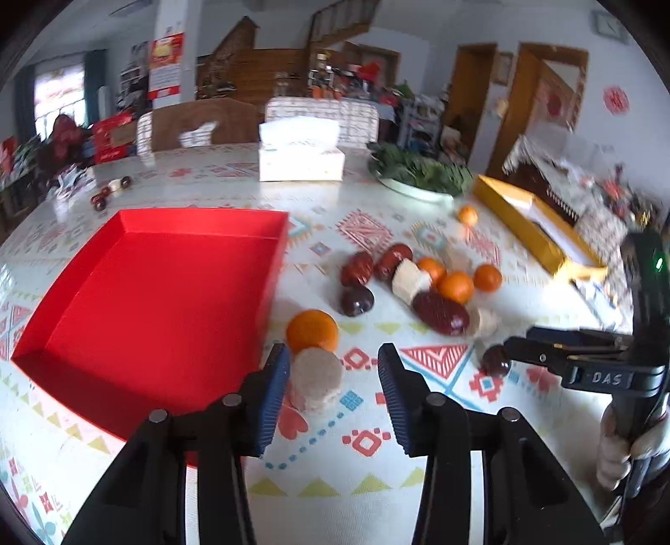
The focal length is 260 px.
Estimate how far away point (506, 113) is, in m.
1.849
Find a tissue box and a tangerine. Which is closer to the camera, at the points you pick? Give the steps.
Tissue box: pixel (277, 165), depth ≈ 37.4 cm
Tangerine: pixel (310, 328), depth ≈ 16.4 cm
Depths: 16.4 < 37.4
Closer: tangerine
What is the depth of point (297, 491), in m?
0.111
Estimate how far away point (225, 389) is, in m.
0.150
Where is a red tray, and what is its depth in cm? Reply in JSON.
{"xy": [154, 317], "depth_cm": 17.9}
